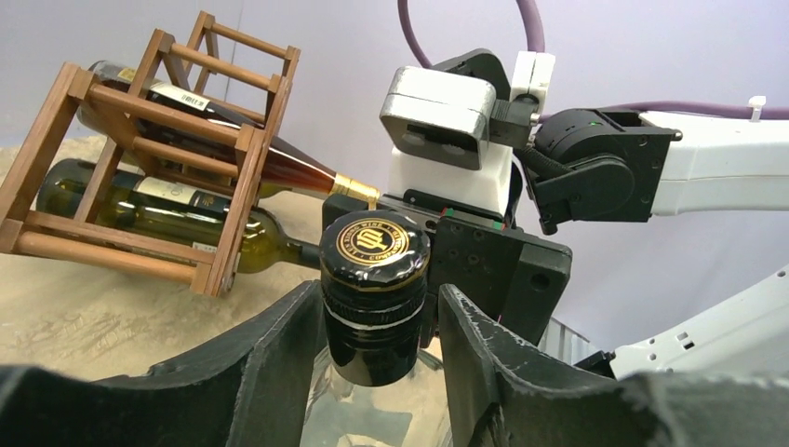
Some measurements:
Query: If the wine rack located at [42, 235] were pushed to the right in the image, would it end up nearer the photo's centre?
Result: yes
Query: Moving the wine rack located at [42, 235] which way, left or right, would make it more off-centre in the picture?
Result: left
